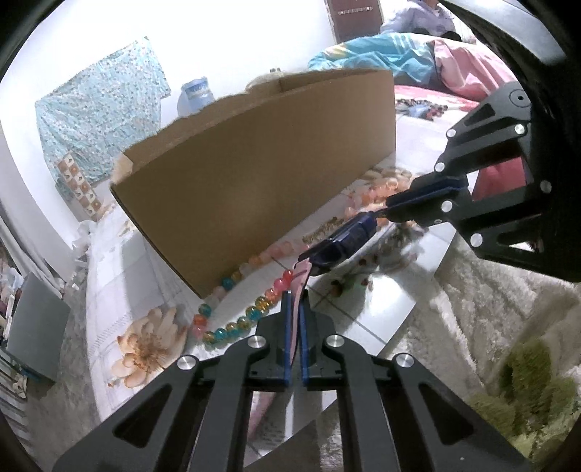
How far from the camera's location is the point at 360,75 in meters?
0.161

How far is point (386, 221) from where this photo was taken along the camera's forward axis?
184 mm

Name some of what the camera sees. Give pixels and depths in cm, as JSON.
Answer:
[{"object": "floral table", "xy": [120, 268], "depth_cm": 23.1}]

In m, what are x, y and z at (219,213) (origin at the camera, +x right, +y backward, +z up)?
(-0.049, -0.146, 0.021)

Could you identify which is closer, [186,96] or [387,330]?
[387,330]

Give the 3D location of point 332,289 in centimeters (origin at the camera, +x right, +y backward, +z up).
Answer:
(2.9, -15.3, -3.2)

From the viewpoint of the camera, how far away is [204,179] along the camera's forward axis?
126 millimetres

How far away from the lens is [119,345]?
0.487 feet

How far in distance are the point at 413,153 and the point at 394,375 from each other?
0.288 m

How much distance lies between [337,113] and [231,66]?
7.722 ft

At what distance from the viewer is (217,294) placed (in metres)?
0.170

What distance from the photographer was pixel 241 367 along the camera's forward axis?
6.7cm

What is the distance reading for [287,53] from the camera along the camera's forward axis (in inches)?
74.68

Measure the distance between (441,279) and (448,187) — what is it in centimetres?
6.7

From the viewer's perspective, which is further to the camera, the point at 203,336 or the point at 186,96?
the point at 186,96

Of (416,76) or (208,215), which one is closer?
(208,215)

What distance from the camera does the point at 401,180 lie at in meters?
0.221

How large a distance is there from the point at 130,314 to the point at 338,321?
0.196m
